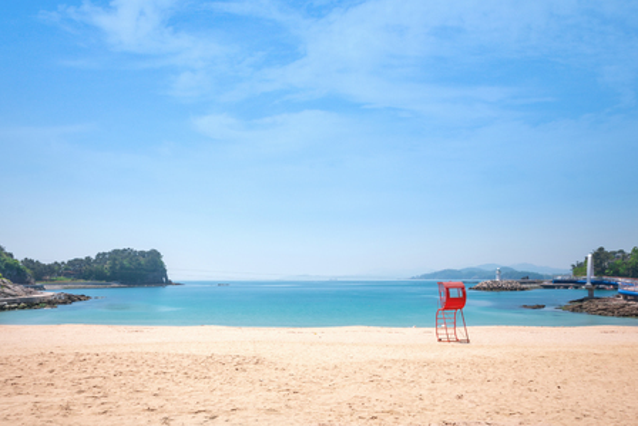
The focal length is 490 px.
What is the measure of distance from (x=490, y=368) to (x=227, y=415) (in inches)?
267

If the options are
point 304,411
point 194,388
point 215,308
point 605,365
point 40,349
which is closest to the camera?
point 304,411

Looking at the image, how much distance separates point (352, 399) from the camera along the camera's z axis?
28.5 feet

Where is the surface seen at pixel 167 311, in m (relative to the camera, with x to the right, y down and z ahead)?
(-16.35, 10.43, 53.23)

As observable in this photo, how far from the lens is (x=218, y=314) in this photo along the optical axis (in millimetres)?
47789

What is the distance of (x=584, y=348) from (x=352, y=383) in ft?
34.7

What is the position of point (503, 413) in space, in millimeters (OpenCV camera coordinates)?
(2818, 3046, 7763)

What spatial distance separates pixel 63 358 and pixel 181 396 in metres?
5.47

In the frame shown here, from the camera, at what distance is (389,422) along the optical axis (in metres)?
7.36

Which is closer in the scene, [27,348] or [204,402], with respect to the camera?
[204,402]

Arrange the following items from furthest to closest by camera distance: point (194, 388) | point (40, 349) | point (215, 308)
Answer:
point (215, 308)
point (40, 349)
point (194, 388)

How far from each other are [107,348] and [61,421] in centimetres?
843

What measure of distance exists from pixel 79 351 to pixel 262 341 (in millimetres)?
6182

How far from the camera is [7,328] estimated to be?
1023 inches

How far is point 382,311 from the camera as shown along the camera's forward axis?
51.1 meters

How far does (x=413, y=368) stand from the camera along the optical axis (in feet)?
38.3

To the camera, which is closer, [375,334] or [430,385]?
[430,385]

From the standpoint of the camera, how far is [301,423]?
290 inches

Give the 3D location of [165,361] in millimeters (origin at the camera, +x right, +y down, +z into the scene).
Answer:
(-3803, 3634, 12372)

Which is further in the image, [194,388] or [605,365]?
[605,365]

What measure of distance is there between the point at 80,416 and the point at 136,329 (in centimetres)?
1848

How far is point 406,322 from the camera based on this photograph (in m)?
36.1

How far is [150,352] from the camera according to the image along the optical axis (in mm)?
13969
